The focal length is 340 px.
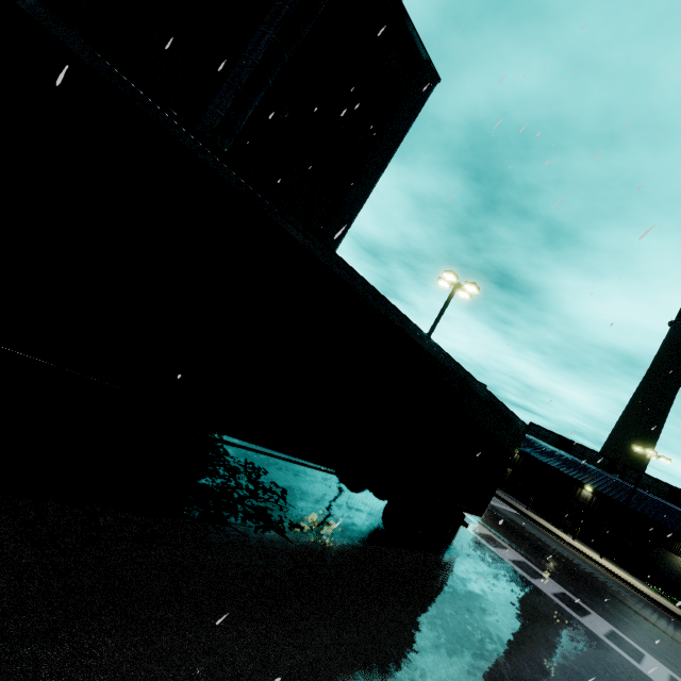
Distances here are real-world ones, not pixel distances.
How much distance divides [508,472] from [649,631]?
125 feet

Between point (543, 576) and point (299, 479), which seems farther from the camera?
point (543, 576)

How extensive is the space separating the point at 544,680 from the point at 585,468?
4683 centimetres

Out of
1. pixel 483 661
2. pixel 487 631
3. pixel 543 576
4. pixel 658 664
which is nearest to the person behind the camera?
pixel 483 661

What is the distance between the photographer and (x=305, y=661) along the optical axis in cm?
340

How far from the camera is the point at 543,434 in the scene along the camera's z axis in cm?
5088

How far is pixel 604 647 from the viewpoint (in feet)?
28.8

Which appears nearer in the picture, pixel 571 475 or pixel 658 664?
pixel 658 664

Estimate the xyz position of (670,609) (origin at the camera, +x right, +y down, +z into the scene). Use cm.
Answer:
(2147, 1746, 2212)

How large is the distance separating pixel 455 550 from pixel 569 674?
11.0 feet

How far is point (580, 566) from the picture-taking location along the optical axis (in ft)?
64.4

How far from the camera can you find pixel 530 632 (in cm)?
707

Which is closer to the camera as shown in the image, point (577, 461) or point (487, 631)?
point (487, 631)

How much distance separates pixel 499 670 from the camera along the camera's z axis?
16.8 feet

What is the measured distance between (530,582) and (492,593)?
394 centimetres

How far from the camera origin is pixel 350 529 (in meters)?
6.94

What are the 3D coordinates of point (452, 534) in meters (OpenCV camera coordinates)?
(2.87, 4.97, 8.72)

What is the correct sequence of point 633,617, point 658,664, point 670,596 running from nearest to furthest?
point 658,664
point 633,617
point 670,596

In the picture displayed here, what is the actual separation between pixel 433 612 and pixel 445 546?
4030mm

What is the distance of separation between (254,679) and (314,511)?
153 inches

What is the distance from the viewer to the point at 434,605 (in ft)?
19.3

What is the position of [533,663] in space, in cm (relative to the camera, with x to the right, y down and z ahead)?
(336, 561, 592)

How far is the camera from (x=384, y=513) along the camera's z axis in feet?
25.8
